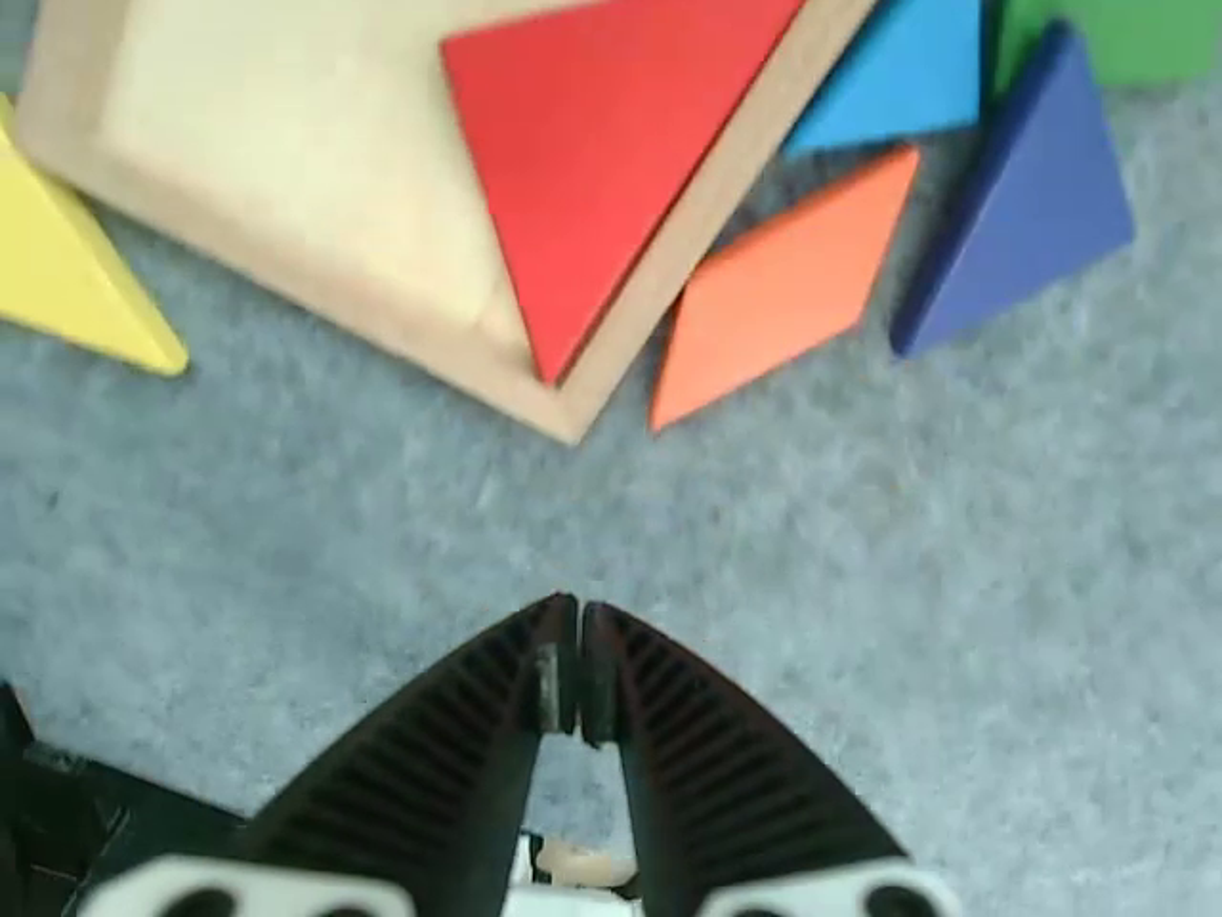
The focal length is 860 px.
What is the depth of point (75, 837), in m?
0.26
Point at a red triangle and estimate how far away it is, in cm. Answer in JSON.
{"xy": [602, 153], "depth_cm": 15.4}
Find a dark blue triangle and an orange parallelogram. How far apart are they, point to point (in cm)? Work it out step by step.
Dark blue triangle: pixel (1020, 193), depth ≈ 15.2 cm
Orange parallelogram: pixel (781, 287), depth ≈ 16.7 cm
Offset in the image plane ≈ 4.1 cm
Depth offset = 16.7 - 15.2 = 1.5 cm
Straight-line distance = sqrt(offset in the image plane^2 + depth offset^2) = sqrt(4.1^2 + 1.5^2) = 4.4 cm
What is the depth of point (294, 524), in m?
0.21
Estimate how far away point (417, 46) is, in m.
0.15
